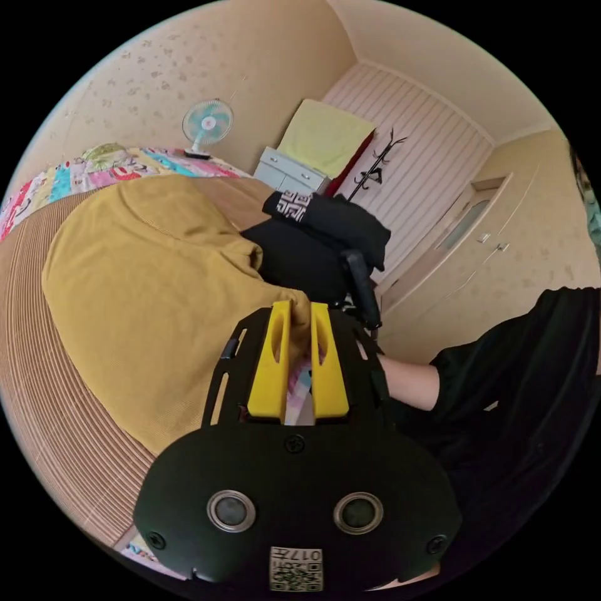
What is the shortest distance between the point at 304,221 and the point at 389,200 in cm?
267.5

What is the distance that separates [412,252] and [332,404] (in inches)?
131.02

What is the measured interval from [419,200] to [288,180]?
6.830ft

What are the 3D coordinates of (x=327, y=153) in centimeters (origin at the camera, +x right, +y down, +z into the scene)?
(34.1, -217.6, 190.5)

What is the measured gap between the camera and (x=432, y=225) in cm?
228.1

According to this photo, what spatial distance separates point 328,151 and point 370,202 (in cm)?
103.8

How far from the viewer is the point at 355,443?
0.045 m

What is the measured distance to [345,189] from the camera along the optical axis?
2.376m

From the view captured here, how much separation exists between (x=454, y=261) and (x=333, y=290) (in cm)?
169.9

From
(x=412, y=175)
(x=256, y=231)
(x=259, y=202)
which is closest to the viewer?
(x=256, y=231)

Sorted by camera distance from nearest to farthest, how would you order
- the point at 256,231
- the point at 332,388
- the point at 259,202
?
the point at 332,388 < the point at 256,231 < the point at 259,202

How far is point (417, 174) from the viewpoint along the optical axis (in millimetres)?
1937

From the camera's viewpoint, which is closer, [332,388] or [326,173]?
[332,388]

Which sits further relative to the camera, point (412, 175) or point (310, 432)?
point (412, 175)

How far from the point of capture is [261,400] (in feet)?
0.210

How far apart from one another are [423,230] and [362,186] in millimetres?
1261

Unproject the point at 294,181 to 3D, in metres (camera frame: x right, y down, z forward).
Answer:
(-0.127, -1.779, 2.112)

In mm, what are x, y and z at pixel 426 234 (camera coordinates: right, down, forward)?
(2086, -1241, 2405)

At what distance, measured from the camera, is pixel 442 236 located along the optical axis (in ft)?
6.876

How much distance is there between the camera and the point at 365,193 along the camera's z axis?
2366mm

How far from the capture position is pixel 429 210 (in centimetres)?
218.1

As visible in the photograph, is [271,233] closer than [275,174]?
Yes

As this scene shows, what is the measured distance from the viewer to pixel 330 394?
0.068 meters
